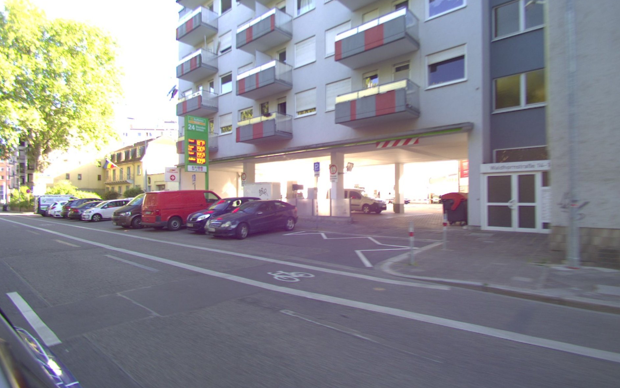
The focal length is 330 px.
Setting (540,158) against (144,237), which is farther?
(144,237)

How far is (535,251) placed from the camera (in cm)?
802

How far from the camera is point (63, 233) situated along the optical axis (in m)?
14.9

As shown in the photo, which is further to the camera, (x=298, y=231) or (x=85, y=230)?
(x=85, y=230)

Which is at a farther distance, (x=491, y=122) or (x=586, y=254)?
(x=491, y=122)

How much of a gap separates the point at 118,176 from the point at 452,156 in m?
59.8

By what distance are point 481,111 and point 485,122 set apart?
535mm

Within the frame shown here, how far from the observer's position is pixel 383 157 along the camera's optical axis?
20994 mm

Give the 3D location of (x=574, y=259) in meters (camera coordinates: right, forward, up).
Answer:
(5.13, 6.44, -1.23)

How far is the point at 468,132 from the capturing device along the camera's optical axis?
1302cm

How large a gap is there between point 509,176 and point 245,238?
32.4ft

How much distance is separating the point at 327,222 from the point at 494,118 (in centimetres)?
869

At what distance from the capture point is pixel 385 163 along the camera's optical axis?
79.6ft

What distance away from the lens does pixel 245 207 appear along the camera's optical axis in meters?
13.4

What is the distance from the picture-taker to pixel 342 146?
54.1 ft

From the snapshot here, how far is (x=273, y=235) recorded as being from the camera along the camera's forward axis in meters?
13.2

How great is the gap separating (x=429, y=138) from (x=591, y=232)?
820 cm

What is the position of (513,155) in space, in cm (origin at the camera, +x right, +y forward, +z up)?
(787, 1278, 145)

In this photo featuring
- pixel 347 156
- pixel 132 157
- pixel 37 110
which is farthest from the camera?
pixel 132 157

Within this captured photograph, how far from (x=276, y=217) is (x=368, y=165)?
13.4 meters

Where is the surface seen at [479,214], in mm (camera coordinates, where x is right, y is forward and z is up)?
(6386, 12425, -747)

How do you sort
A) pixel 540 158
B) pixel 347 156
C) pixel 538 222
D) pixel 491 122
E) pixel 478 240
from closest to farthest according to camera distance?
1. pixel 478 240
2. pixel 538 222
3. pixel 540 158
4. pixel 491 122
5. pixel 347 156

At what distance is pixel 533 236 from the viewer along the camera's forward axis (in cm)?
1028
